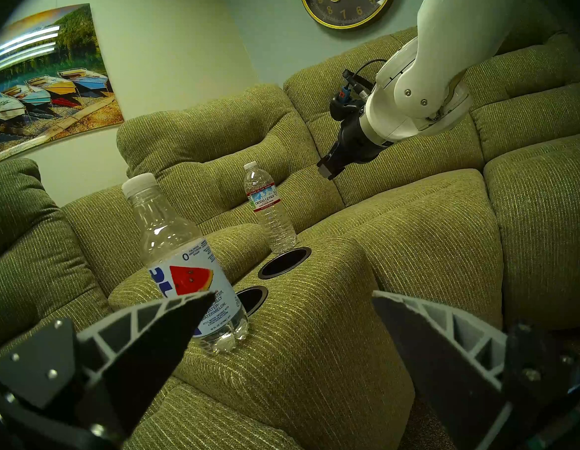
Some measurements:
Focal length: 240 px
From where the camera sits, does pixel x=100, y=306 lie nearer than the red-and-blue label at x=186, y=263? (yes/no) No.
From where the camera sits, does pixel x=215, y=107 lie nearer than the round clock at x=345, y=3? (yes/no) Yes.
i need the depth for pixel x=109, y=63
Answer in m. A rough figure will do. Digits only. 1.01
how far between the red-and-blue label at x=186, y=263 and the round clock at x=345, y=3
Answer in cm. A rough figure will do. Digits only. 172
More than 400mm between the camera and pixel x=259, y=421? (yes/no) No.
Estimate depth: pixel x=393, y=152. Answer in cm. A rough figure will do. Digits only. 93
